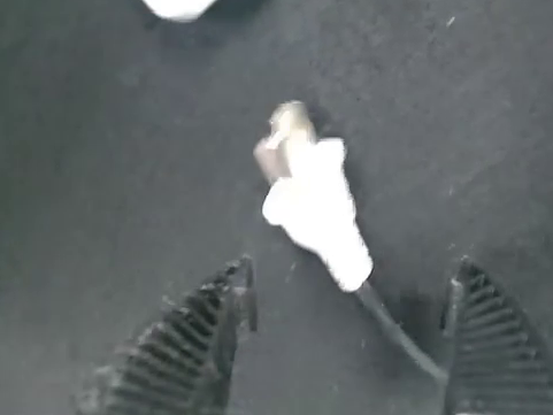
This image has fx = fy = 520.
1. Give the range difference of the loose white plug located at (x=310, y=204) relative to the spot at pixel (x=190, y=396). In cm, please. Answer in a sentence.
The loose white plug located at (x=310, y=204) is farther by 4.2cm.
